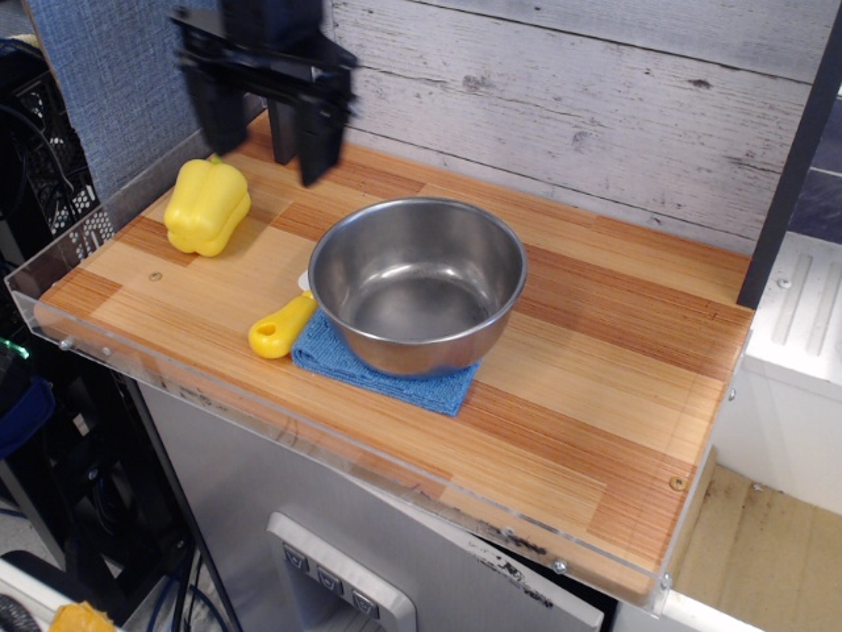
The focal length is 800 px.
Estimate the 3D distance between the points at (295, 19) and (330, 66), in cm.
3.4
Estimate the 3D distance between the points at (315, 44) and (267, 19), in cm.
2.6
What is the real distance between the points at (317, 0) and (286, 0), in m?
0.025
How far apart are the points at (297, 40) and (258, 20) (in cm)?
2.4
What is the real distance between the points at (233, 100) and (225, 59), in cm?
2.4
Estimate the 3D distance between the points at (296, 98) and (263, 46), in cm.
2.6
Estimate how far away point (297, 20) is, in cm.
37.0
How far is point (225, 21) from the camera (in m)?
0.362
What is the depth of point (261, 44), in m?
0.360
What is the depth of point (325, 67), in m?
0.355
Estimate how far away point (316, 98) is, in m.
0.361
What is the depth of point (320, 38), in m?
0.373
